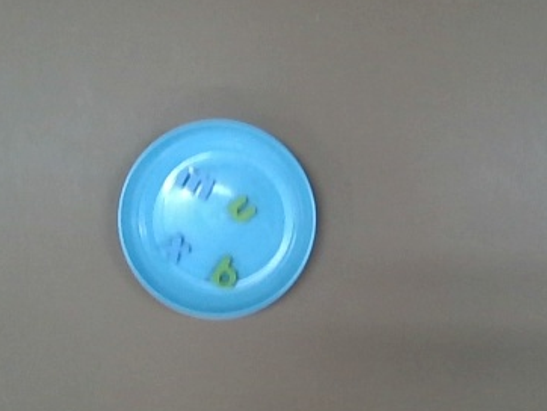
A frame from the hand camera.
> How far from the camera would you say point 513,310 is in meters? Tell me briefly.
The picture puts point 513,310 at a depth of 0.620 meters.
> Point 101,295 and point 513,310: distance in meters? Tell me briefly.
From point 101,295 to point 513,310 it is 0.440 meters.
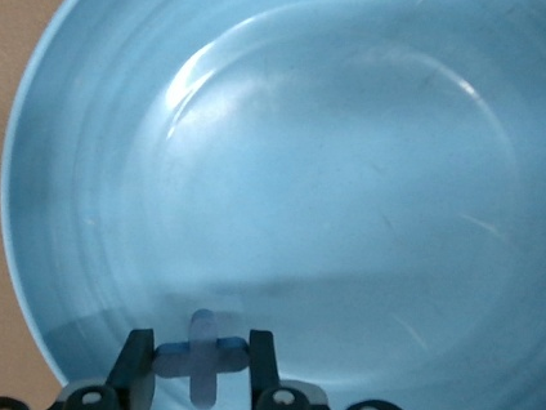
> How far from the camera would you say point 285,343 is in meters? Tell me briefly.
The picture puts point 285,343 at a depth of 0.176 meters.
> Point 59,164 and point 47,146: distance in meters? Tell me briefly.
From point 59,164 to point 47,146 it is 0.007 meters.
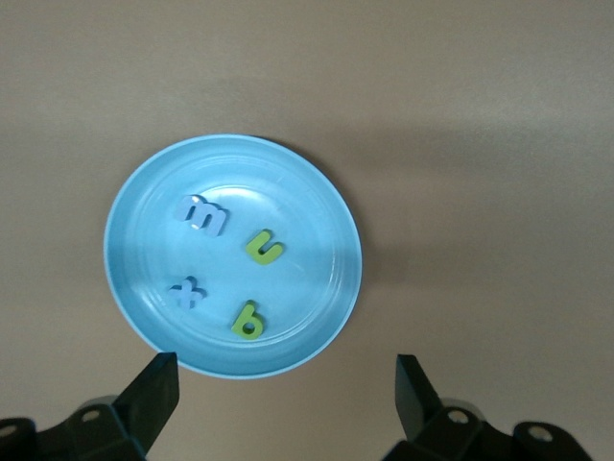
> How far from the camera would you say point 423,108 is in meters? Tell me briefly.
The picture puts point 423,108 at a depth of 0.278 meters.
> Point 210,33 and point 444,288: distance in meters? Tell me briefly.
From point 210,33 to point 444,288 it is 0.272 meters.
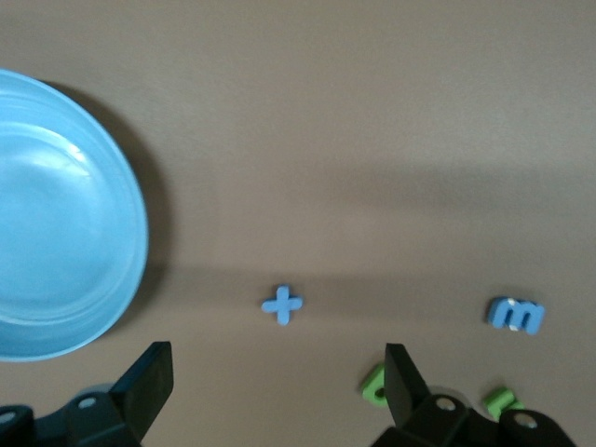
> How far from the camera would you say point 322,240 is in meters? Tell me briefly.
The picture puts point 322,240 at a depth of 0.268 meters.
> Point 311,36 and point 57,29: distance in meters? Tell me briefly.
From point 311,36 to point 57,29 it is 0.169 meters.
